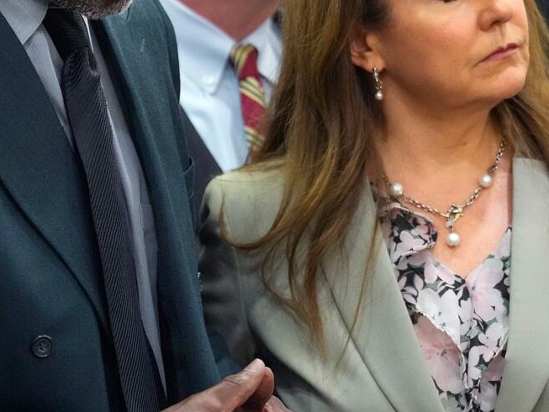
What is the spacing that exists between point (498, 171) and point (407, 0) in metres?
0.26

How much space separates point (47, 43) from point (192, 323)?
0.34 m

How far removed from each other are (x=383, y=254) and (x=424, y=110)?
278mm

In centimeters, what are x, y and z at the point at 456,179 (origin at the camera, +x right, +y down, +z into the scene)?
(23, -3, 388)

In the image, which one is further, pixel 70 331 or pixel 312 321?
pixel 312 321

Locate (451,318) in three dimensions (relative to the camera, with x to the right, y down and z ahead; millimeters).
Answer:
(210, 133, 3688)

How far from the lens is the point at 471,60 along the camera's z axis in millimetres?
3746

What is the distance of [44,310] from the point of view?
301cm

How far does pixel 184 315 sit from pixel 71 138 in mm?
250

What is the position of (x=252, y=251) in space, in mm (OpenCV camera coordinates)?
(-27, 56, 3839)

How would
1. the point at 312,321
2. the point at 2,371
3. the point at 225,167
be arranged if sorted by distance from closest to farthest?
the point at 2,371
the point at 312,321
the point at 225,167

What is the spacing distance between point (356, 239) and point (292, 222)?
8 cm

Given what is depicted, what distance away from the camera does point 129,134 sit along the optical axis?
3.43m

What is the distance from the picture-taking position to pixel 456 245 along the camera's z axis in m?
3.79

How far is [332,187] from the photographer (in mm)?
3817

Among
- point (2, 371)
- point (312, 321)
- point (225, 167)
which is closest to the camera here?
point (2, 371)

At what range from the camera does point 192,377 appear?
3.32 m

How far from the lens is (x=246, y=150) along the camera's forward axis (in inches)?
183

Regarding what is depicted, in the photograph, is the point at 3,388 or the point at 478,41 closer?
the point at 3,388

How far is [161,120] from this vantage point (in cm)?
354

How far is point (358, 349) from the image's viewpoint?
3668 mm

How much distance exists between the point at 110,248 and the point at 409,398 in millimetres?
543
